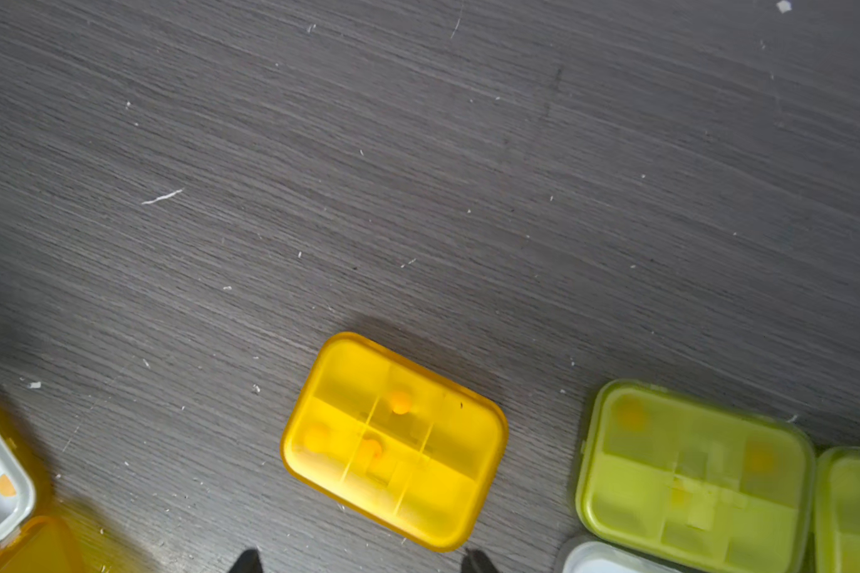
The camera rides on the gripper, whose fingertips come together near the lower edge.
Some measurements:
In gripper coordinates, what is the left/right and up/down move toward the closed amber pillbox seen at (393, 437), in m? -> right: 0.007, then down: 0.042
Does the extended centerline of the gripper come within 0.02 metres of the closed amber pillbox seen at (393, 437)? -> no
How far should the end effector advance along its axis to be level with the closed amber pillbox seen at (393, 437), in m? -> 0.091
